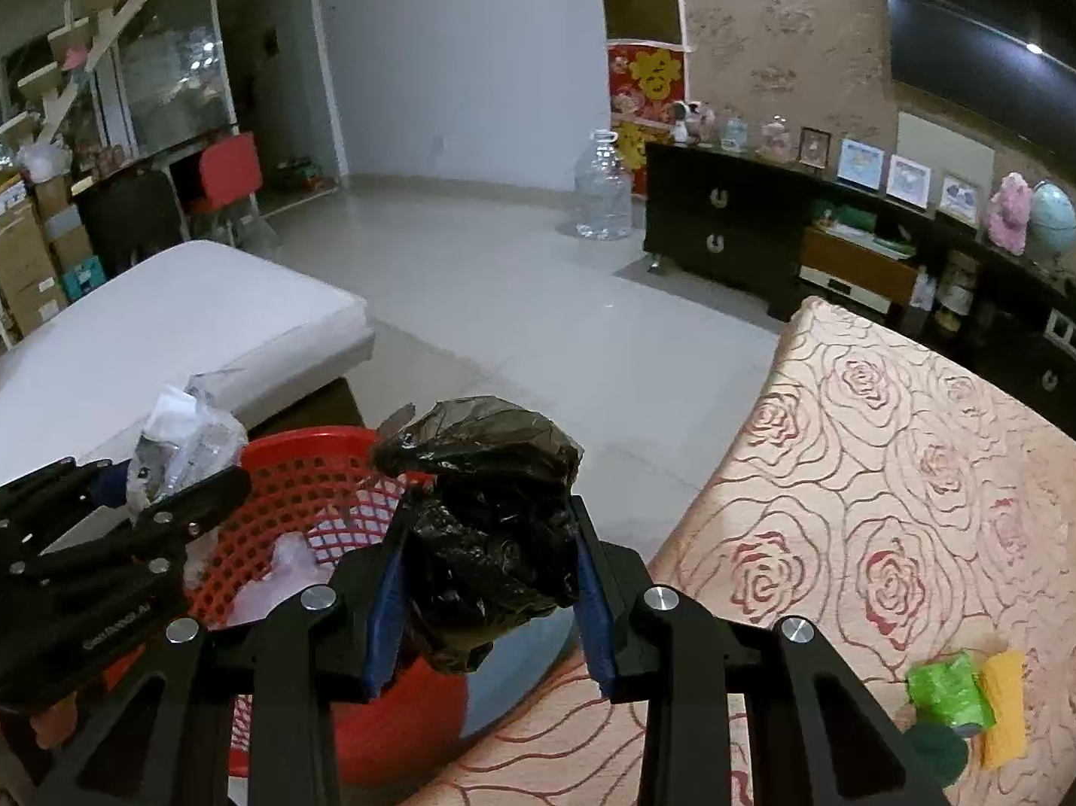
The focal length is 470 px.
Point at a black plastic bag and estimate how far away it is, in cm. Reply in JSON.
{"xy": [492, 547], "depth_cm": 10.3}
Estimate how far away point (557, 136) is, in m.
1.876
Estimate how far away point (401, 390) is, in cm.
109.1
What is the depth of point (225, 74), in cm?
230.6
